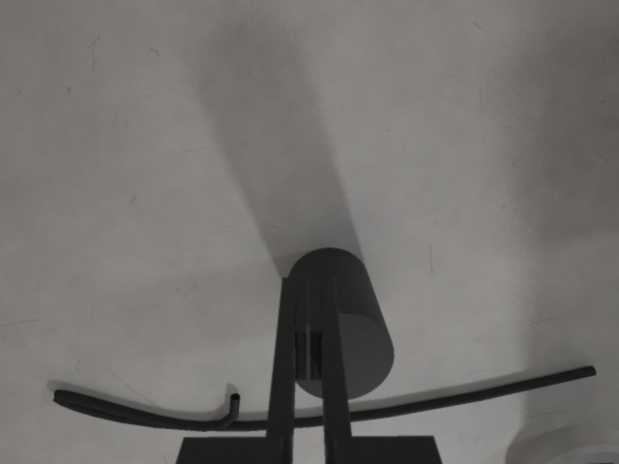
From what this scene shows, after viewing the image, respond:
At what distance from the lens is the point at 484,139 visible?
0.231 m

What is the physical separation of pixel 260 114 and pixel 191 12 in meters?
0.052

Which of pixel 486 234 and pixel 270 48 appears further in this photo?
pixel 486 234

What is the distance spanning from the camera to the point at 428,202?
9.53 inches

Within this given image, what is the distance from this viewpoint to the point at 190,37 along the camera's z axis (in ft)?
0.677

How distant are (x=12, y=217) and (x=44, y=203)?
0.060 ft

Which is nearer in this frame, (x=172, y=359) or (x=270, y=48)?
(x=270, y=48)

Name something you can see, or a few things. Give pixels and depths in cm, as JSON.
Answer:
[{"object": "cylinder", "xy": [355, 321], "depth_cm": 19.2}]

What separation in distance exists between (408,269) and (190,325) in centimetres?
12.5

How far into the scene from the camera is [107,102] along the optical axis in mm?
215

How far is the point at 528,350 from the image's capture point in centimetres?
28.2

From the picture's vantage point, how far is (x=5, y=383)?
0.893 ft

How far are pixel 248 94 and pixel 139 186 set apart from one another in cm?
7.0

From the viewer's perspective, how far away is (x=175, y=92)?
0.215m

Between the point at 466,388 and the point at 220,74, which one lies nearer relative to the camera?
the point at 220,74

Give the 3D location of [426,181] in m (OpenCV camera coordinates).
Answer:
(0.059, -0.026, 0.238)

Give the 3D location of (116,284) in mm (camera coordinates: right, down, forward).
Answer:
(-103, 28, 251)

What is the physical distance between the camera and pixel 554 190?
0.243 m
